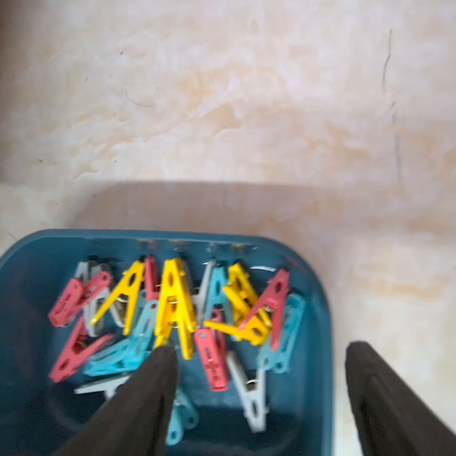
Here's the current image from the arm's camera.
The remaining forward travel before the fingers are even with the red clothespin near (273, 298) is 9.6 cm.
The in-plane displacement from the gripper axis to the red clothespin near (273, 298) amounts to 1.1 cm right and 6.0 cm down.
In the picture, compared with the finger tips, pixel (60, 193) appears higher.
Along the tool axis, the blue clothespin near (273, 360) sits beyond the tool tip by 7.8 cm.
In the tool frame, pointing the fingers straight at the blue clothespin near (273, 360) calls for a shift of 1.2 cm right and 10.2 cm down.
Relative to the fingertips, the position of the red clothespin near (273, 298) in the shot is higher.
